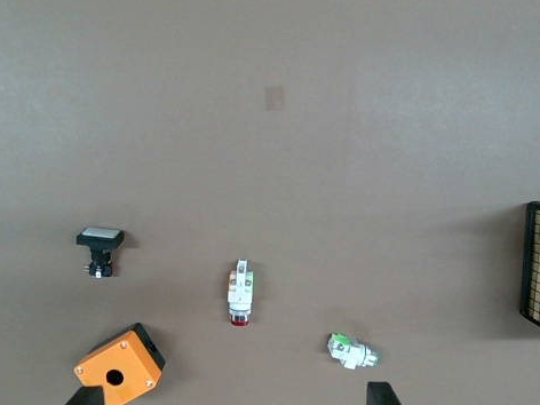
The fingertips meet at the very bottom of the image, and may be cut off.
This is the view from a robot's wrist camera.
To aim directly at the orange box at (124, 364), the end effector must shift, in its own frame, down.
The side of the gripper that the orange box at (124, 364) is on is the left.
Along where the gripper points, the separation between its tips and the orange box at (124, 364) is 36.2 centimetres.
